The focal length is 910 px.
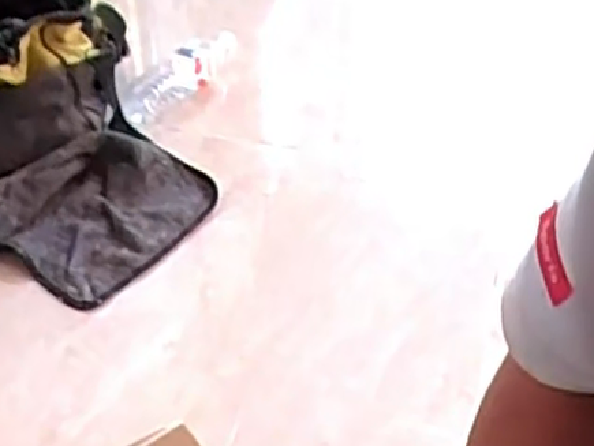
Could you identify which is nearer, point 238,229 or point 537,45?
point 537,45

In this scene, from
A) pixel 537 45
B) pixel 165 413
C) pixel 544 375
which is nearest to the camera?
pixel 544 375

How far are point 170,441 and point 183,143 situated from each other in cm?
44.7

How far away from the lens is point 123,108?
49.24 inches

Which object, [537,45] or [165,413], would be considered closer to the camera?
[537,45]

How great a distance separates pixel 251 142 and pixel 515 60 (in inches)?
23.58

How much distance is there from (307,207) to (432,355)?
0.24 m

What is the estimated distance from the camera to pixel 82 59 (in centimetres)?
120.1

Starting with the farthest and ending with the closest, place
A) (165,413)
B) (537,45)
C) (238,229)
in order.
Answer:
(238,229)
(165,413)
(537,45)

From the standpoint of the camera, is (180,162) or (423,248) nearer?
(423,248)

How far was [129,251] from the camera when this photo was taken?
1094 mm

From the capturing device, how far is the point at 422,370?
3.784ft

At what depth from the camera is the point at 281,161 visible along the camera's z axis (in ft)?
4.17

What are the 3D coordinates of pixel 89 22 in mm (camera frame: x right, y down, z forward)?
(-270, -261, 1168)

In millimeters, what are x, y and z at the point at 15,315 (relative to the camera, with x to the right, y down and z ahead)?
(-328, 109, 1040)

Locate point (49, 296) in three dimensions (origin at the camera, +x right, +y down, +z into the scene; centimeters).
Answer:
(-29.2, 8.7, 105.5)

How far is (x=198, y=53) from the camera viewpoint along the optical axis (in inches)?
50.38

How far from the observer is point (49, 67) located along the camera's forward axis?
3.909ft

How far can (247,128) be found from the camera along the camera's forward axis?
1267 mm

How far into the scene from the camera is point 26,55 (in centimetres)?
116.6

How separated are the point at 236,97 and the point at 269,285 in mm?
325

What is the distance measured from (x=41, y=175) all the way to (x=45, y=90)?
0.11 meters

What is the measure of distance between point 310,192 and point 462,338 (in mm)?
255
